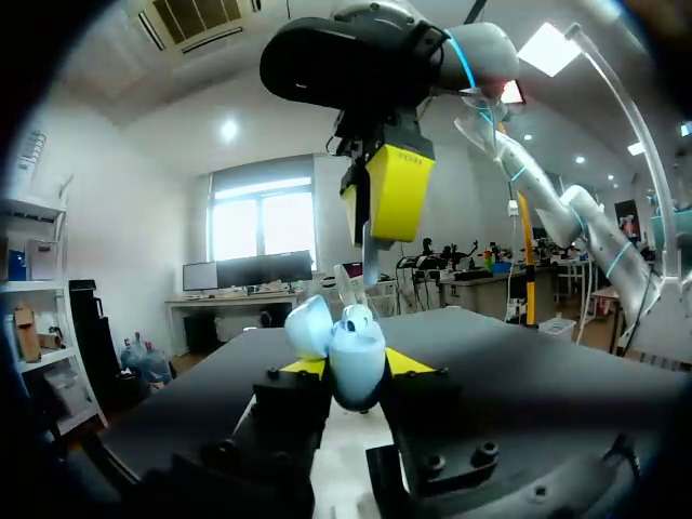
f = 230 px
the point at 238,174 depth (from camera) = 9 feet
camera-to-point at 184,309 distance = 7 feet
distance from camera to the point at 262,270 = 8 feet
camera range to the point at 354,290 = 5 feet
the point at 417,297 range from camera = 7 feet
